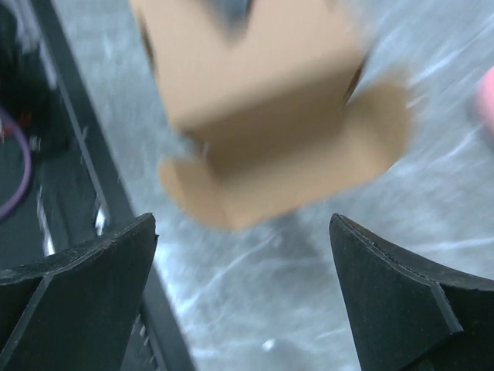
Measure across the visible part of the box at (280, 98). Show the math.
Physical size ≈ 12.7 cm
Opposite edges: (168, 117), (392, 81)
Size in pixels = sqrt((392 - 168)^2 + (117 - 81)^2) = 227 px
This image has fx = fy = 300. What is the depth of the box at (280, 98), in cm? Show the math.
Distance from the camera = focal length * physical size / size in pixels = 300 * 12.7 / 227 = 16.8 cm
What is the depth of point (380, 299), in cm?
9.0
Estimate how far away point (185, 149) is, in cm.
39.4
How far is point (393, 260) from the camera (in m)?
0.088
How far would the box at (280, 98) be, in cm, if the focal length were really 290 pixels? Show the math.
Distance from the camera = focal length * physical size / size in pixels = 290 * 12.7 / 227 = 16.2 cm
